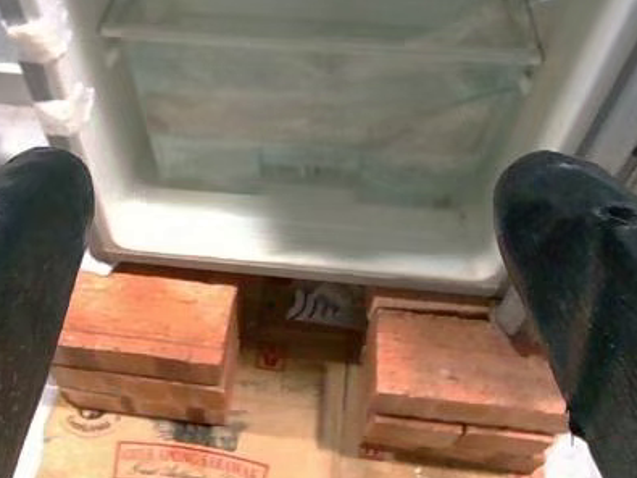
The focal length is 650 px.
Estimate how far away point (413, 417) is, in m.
0.67
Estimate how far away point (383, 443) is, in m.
0.73
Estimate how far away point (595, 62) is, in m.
0.44
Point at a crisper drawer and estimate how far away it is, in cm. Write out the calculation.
Location: (384, 126)
Edge pixels: (142, 109), (498, 136)
Span in the image = √((498 − 142)² + (136 − 109)²) = 357 px
True span ≈ 34.7 cm
Distance = focal length × true span / span in the image = 650 × 34.7 / 357 = 63.2 cm
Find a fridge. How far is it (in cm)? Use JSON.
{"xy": [252, 78], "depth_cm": 60.2}
